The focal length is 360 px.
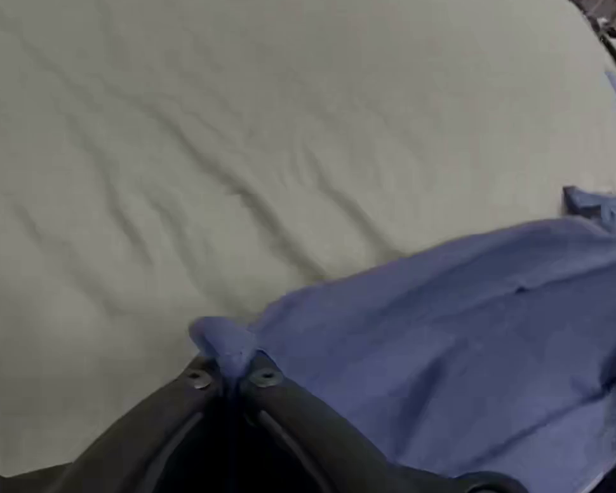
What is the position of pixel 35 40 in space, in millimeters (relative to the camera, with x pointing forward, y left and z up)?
(197, 213, 163)

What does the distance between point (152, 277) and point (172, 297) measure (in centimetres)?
1.7

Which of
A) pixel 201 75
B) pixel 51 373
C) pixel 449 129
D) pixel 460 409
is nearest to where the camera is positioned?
pixel 51 373

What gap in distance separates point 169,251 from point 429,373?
0.169 meters

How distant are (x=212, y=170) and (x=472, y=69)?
375 mm

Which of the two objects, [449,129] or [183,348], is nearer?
[183,348]

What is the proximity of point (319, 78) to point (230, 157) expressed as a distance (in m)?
0.121

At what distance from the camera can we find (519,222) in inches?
13.75

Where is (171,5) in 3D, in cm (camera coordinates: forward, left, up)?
(25.9, 11.5, 21.8)

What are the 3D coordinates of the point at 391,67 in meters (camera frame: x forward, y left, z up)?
(0.340, -0.094, 0.179)

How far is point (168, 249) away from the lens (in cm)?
20.5

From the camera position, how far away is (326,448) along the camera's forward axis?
3.03 inches

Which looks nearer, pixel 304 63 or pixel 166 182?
pixel 166 182

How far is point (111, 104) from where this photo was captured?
21.2 cm

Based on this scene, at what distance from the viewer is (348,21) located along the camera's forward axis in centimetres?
34.2

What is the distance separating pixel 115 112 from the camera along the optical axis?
213mm

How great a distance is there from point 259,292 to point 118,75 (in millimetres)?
189

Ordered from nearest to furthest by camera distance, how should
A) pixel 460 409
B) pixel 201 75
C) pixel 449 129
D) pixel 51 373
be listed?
pixel 51 373 → pixel 460 409 → pixel 201 75 → pixel 449 129

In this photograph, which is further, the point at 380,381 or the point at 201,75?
the point at 201,75

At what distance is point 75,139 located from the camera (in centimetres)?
19.6

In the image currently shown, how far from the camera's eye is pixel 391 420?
18.2cm

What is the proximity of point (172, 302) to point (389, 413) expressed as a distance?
5.37 inches

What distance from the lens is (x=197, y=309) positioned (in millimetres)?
204
